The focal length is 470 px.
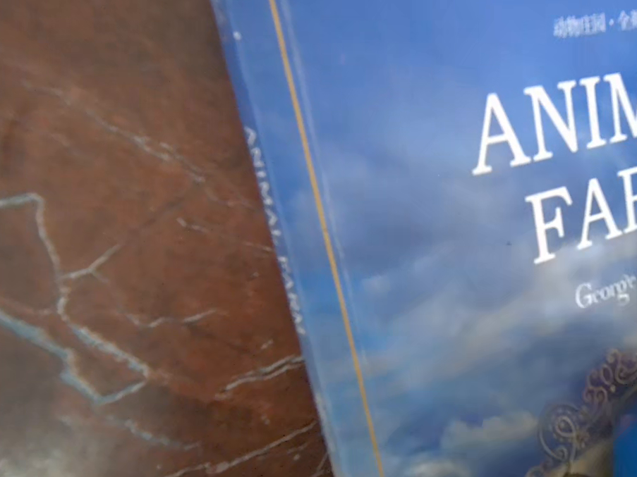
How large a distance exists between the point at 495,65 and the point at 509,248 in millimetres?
35

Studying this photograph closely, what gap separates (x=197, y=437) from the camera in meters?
0.096

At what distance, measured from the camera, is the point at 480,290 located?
0.095 metres

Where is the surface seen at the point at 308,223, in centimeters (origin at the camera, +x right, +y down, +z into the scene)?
(-0.1, -0.2, 9.1)

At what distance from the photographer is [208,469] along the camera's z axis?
0.317 ft

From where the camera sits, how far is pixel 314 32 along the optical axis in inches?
3.48

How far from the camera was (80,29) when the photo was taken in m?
0.089

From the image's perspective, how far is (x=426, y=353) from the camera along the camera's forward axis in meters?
0.095

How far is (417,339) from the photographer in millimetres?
94

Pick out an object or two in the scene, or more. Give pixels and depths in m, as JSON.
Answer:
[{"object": "blue book", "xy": [472, 133], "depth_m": 0.092}]

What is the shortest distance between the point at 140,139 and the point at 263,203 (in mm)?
21

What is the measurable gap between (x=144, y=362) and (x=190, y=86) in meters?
0.046

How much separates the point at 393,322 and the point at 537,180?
0.042m

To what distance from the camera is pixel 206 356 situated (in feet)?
0.311

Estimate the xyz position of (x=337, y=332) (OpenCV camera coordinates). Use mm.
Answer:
(4, 17, 93)
